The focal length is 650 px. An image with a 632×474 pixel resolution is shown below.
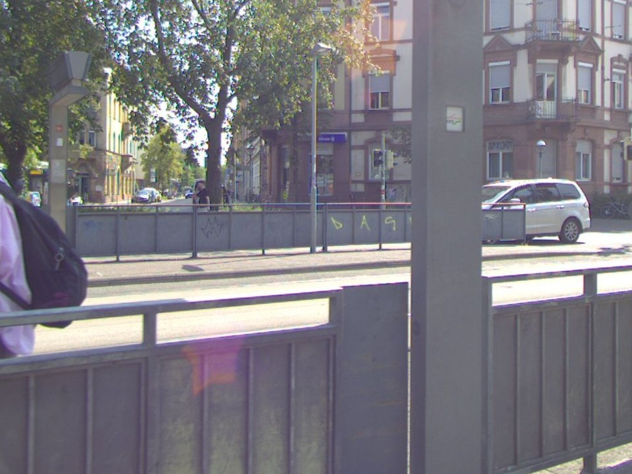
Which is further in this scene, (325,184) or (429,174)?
(325,184)

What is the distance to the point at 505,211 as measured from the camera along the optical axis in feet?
53.0

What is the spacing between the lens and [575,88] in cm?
3275

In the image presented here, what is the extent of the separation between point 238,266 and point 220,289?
62.0 inches

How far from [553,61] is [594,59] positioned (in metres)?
2.92

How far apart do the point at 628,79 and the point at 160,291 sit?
3330 cm

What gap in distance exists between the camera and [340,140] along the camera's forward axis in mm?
35865

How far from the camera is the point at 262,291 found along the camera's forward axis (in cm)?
904

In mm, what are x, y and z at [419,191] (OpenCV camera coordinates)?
(407, -172, 2561)

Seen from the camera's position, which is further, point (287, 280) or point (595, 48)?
point (595, 48)

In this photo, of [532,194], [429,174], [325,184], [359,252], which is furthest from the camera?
[325,184]

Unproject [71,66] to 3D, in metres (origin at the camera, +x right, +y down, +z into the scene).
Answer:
(-3.61, -2.42, 9.52)

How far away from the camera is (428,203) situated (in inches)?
102

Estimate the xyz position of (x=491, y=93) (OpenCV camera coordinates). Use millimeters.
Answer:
(8966, -7054, 32875)

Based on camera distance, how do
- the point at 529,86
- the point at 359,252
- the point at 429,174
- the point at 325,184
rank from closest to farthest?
1. the point at 429,174
2. the point at 359,252
3. the point at 529,86
4. the point at 325,184

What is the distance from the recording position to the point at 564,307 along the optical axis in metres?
7.92

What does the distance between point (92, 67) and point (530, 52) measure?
2087cm

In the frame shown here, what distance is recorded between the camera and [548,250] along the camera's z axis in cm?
1447

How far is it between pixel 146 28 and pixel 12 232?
20426mm

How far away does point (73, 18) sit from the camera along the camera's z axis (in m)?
16.7

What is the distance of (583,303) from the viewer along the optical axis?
27.0 ft

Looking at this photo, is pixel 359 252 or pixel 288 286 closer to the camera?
pixel 288 286

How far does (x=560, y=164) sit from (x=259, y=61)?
1783 cm
